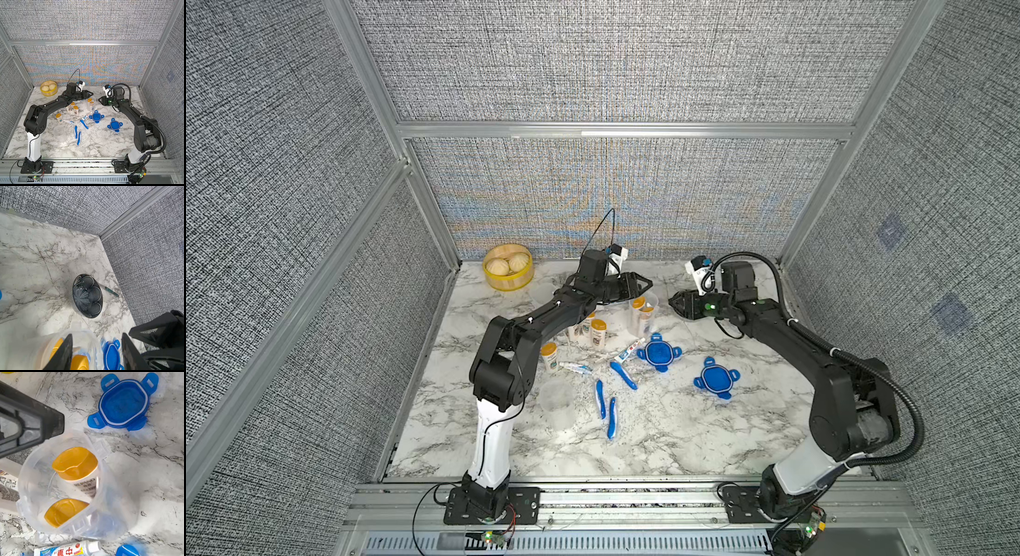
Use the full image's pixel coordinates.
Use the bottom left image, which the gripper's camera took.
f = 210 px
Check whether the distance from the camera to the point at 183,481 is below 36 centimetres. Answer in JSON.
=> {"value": true}
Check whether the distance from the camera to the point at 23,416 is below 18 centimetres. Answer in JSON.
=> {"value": true}
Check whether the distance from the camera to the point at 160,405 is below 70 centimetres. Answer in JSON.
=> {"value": true}
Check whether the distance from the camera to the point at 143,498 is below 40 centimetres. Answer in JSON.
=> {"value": true}
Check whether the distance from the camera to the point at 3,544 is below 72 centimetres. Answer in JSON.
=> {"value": true}
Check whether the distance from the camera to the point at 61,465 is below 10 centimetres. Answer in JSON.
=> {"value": false}
